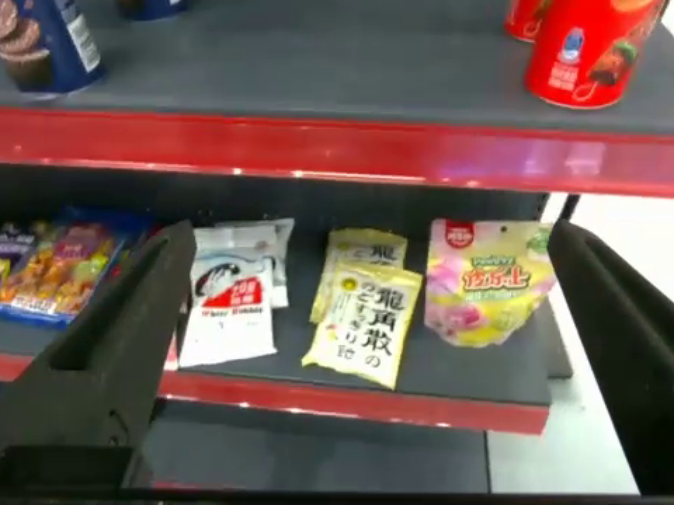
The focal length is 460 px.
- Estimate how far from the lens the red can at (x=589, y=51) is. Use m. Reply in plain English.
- The camera is separated from the red can at (x=589, y=51) by 0.281 m.
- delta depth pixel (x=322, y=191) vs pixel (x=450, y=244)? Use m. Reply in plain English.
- Depth-wise, pixel (x=322, y=191) exceeds pixel (x=450, y=244) by 0.214 m.
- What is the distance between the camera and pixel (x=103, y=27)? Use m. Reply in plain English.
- The picture puts pixel (x=103, y=27) at a depth of 0.445 m.
